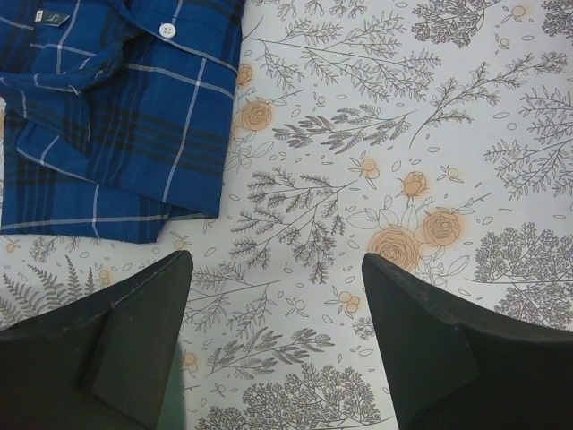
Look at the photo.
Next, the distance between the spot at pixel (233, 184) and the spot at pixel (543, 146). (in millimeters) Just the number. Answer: 242
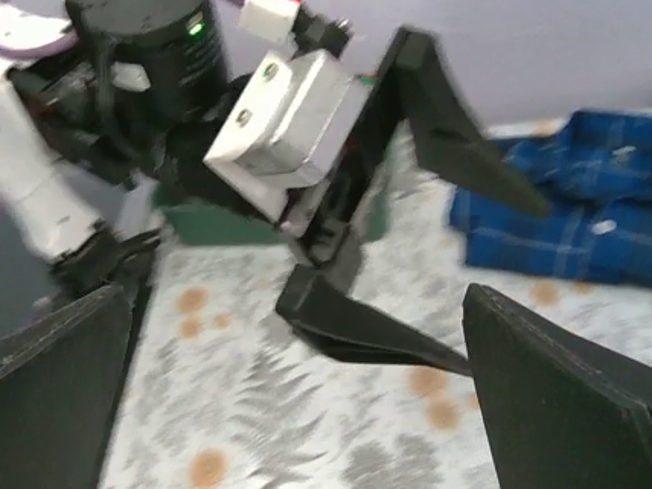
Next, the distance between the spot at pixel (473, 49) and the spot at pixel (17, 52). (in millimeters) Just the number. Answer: 608
